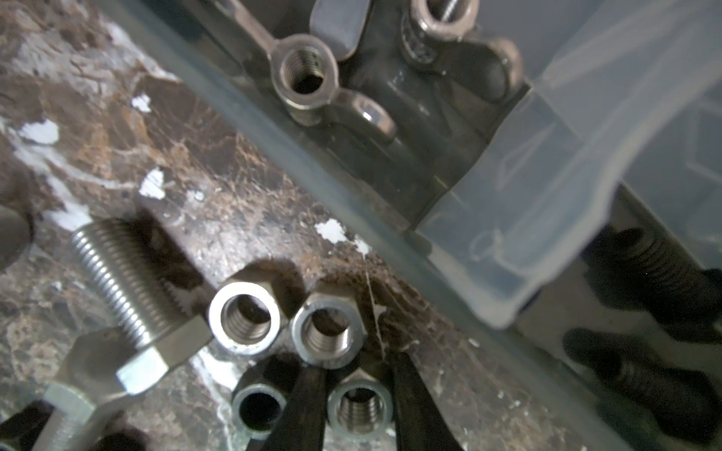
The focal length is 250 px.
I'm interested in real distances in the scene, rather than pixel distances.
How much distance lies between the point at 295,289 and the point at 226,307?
0.075 ft

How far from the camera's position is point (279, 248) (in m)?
0.09

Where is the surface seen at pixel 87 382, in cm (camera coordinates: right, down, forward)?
(-8.1, 4.4, 7.4)

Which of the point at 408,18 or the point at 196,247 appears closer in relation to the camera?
the point at 408,18

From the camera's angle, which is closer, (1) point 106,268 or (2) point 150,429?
(1) point 106,268

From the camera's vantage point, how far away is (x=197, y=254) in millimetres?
92

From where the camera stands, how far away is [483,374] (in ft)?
0.33

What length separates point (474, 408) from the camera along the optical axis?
0.10 m

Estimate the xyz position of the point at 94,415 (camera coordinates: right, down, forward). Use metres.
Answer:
(-0.080, 0.054, 0.076)

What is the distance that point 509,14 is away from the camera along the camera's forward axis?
3.19 inches

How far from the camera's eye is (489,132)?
0.273 ft

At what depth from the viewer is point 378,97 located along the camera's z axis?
8.2cm

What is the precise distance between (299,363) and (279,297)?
0.03 metres

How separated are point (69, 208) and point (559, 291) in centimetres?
17.8

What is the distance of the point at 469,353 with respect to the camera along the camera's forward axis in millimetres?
98

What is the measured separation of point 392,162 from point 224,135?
58mm

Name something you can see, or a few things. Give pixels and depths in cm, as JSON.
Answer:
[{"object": "brown marble table", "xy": [196, 176], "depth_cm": 8.8}]

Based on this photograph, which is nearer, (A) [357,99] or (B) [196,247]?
(A) [357,99]
